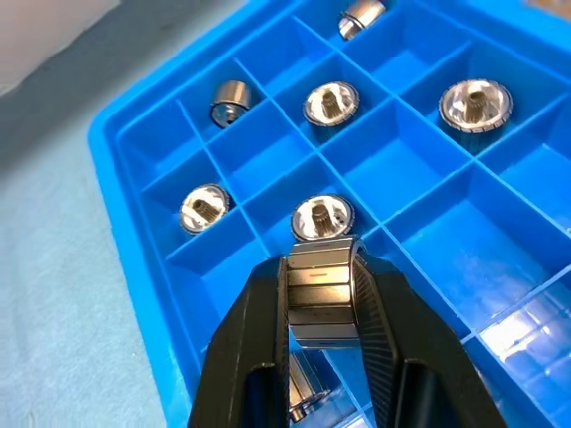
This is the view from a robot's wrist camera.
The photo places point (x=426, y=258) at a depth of 18.6 centimetres.
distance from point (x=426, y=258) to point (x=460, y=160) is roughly 5.3 centimetres
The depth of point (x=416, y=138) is 20.3 centimetres.
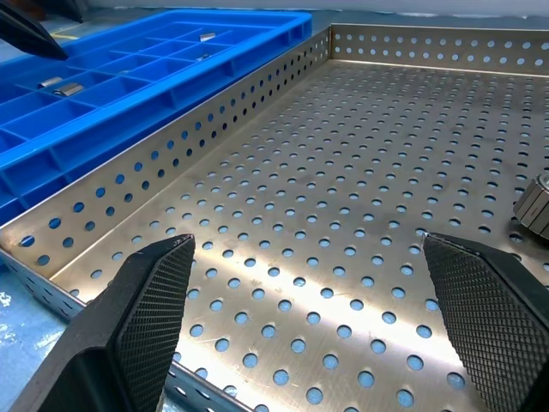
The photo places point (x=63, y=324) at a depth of 18.1 centimetres.
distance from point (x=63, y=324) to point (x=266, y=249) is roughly 11.6 centimetres
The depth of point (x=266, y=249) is 20.3 centimetres.
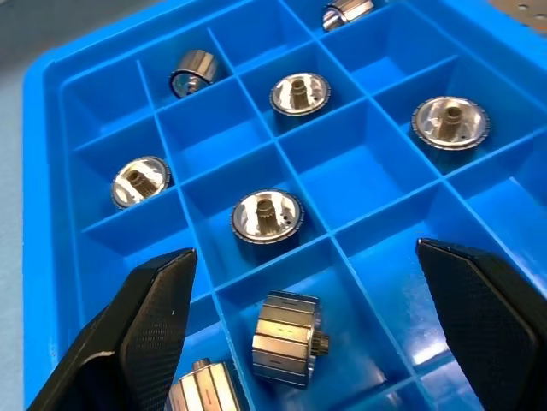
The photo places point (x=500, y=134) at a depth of 16.2 centimetres.
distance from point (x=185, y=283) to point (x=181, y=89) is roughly 16.4 centimetres
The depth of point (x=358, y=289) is 13.0 centimetres.
